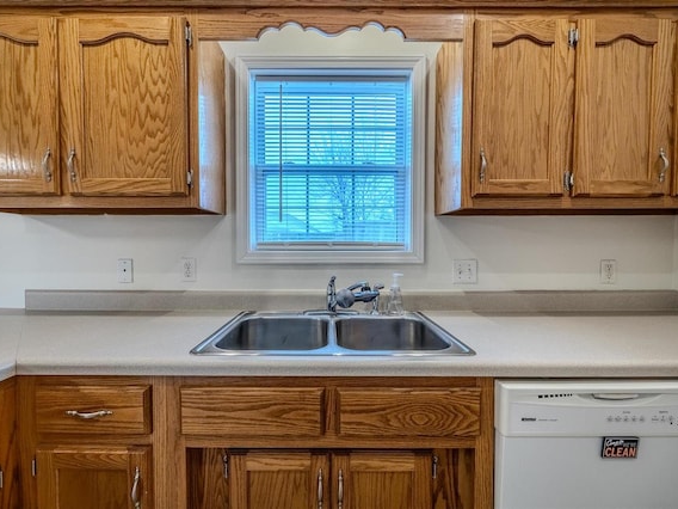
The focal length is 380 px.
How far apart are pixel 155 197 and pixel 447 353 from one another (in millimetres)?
1174

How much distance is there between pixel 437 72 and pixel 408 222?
2.27ft

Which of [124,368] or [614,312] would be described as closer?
[124,368]

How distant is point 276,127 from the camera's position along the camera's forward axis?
1.86 metres

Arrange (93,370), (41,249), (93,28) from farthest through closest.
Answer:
(41,249) → (93,28) → (93,370)

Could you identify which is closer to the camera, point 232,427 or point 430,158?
point 232,427

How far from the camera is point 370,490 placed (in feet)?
3.65

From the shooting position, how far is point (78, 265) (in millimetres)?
1773

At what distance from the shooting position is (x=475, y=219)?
1.84 m

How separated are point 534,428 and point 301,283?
1.10 m

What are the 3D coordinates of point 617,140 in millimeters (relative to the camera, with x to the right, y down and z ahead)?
(1043, -427, 1467)

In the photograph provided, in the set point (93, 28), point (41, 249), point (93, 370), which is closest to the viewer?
point (93, 370)

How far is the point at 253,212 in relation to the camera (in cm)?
184

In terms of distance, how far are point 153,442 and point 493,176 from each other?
1.44 meters

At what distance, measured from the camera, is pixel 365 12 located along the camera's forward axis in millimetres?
1463

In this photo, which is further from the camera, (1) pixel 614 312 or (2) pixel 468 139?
(1) pixel 614 312

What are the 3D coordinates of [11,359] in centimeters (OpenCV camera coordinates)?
(-91, 29, 103)

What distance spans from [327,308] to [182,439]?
2.64 feet

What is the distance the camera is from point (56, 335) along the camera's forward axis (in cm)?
129

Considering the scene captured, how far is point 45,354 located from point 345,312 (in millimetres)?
1082

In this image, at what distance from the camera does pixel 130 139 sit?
1396 millimetres

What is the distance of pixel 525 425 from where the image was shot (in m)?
1.04

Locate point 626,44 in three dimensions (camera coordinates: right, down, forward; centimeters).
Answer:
(106, -78, 145)
